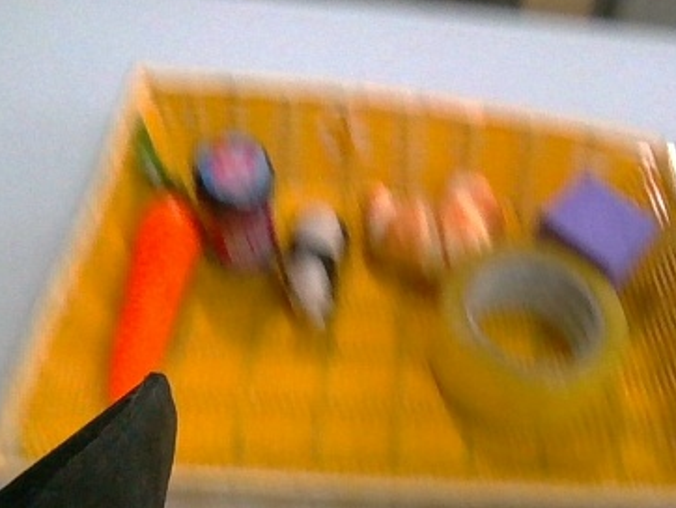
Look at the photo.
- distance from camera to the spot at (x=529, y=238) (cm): 52.5
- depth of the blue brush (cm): not found
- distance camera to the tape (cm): 47.0
